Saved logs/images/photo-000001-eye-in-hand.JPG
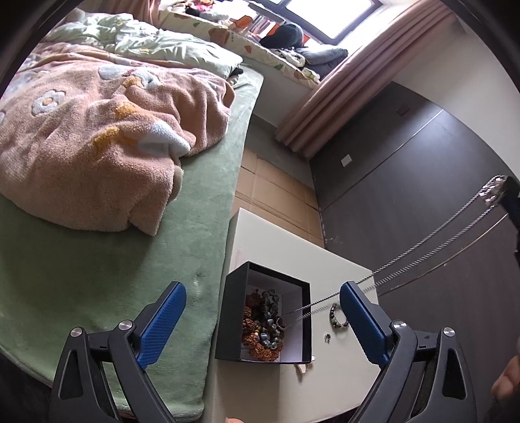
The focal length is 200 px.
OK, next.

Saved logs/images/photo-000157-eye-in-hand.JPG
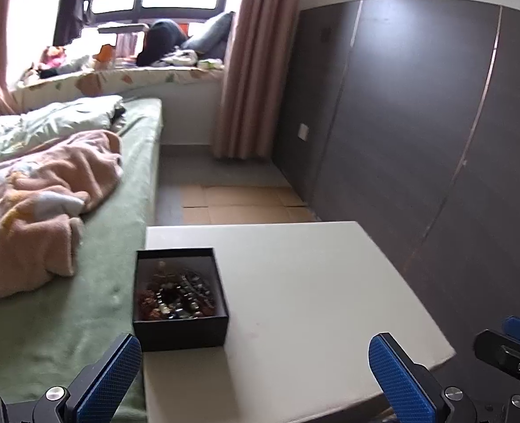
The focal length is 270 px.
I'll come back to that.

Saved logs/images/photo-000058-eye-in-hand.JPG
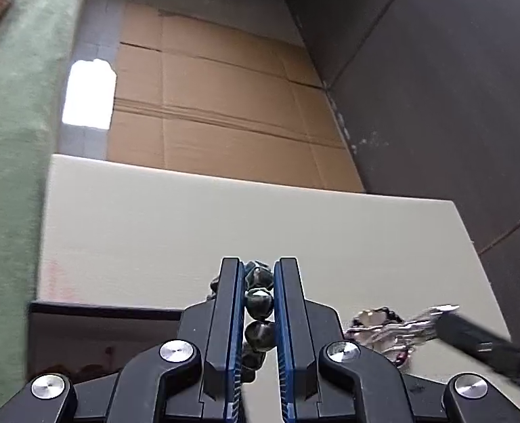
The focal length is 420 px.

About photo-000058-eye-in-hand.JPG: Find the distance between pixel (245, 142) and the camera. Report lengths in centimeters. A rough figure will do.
104 cm
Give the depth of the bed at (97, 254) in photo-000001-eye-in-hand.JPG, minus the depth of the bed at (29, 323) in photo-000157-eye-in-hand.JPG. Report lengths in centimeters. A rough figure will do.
-7 cm
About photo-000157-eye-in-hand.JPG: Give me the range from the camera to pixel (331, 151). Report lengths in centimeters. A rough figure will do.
129 cm
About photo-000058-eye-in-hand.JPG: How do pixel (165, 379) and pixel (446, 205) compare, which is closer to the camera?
Pixel (165, 379)
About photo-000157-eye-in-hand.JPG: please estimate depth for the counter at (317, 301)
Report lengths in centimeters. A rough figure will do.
38 cm
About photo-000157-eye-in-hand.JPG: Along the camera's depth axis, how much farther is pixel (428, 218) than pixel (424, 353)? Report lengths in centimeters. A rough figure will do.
44 cm
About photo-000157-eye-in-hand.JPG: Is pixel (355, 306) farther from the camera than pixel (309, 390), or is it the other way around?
Pixel (355, 306)
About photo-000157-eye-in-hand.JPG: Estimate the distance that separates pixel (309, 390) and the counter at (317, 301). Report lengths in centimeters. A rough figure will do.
14 cm
